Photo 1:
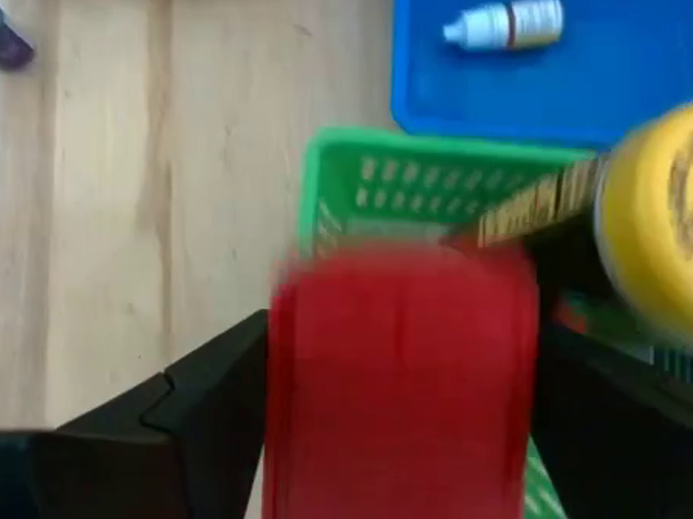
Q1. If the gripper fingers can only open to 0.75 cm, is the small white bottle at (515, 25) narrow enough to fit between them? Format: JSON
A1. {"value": false}

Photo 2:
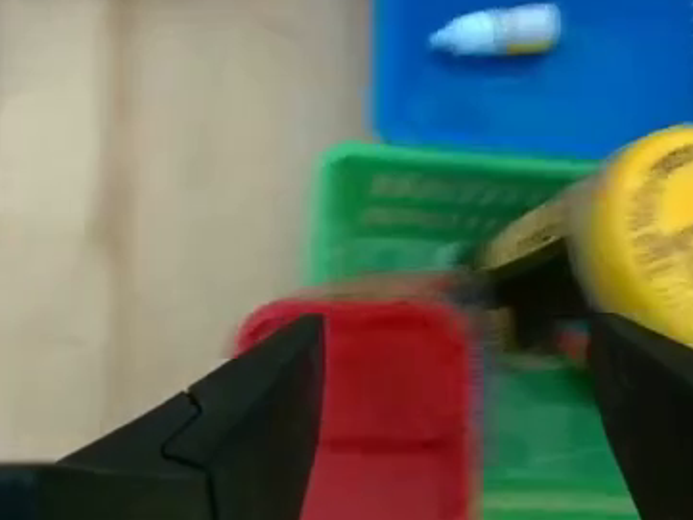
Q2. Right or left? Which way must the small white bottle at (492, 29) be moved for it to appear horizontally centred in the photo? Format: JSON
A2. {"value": "left"}

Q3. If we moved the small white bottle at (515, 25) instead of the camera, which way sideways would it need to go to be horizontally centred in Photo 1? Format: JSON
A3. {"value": "left"}

